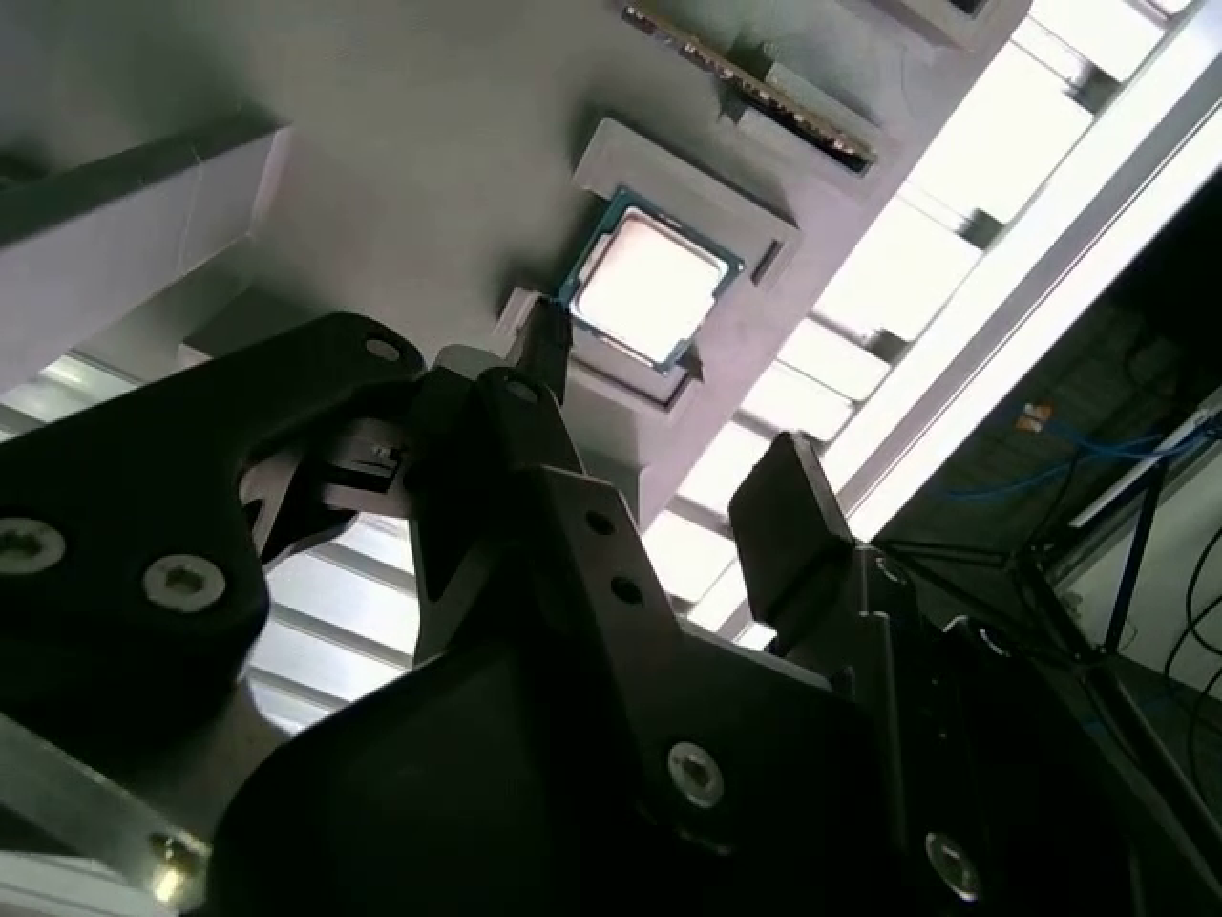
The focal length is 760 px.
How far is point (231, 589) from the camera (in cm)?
6.8
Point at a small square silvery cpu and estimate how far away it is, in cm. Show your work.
Location: (646, 281)
Edge pixels: (587, 248), (703, 319)
Size in the image = √((703 − 587)² + (319 − 248)²) = 136 px
Actual size ≈ 3.5 cm
Distance from the camera = focal length × actual size ÷ size in the image = 760 × 3.5 ÷ 136 = 19.6 cm
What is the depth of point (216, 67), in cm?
18.2
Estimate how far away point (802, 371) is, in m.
0.230
